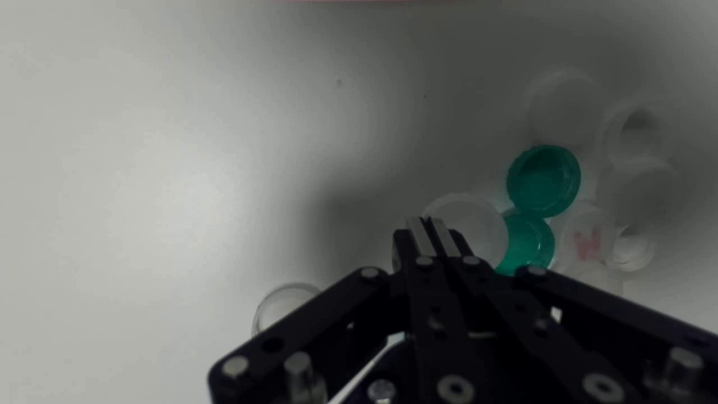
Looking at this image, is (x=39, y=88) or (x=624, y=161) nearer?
(x=39, y=88)

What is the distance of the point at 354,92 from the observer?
0.634 ft

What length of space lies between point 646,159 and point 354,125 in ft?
0.586

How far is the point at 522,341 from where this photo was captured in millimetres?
83

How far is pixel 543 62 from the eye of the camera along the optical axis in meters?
0.208

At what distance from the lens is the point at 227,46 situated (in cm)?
17.9

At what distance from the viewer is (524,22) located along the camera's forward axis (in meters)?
0.202

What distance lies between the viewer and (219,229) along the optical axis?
19.5 cm

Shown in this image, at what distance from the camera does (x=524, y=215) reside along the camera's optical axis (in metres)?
0.221

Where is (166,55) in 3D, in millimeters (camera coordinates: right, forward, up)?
(-85, 175, 66)

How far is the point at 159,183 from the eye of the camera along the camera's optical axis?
18.6 centimetres

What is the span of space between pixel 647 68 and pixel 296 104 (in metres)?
0.201

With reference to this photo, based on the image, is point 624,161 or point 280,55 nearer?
point 280,55

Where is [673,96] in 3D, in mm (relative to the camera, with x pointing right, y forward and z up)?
(189, 227, 62)

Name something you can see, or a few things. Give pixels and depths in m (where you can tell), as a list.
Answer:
- clear disc [474, 221]
- green cap [529, 244]: 0.223 m

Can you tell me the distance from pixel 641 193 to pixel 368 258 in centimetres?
17.0

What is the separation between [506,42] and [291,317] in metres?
0.181

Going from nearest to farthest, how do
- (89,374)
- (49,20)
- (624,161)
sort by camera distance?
(49,20) → (89,374) → (624,161)
